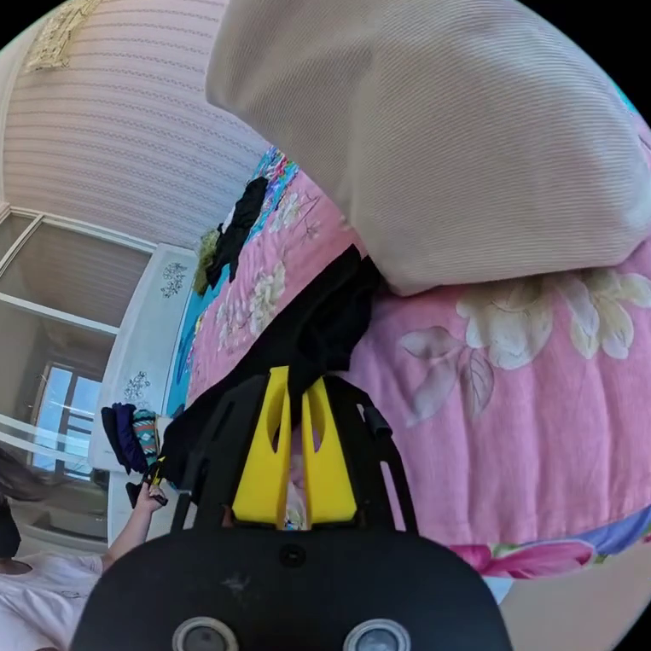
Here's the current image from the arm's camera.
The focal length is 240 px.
Can you tell how far the point at column 473, row 468 is from the camera? In centimetres, please.
The z-distance from the camera to the point at column 473, row 468 is 15.7 cm.

What depth does the camera see the point at column 491, row 358 at? In centimetres, please.
From the viewpoint of this photo, the point at column 491, row 358 is 17.9 cm away.

Using depth, how far is the point at column 193, row 266 from the point at column 423, row 288? In centimetres, please.
The Euclidean distance from the point at column 193, row 266 to the point at column 423, row 288 measures 240.2 cm.

Which is the more faraway one, the point at column 456, row 364 or the point at column 431, row 208?
As for the point at column 456, row 364 and the point at column 431, row 208, the farther away is the point at column 456, row 364.

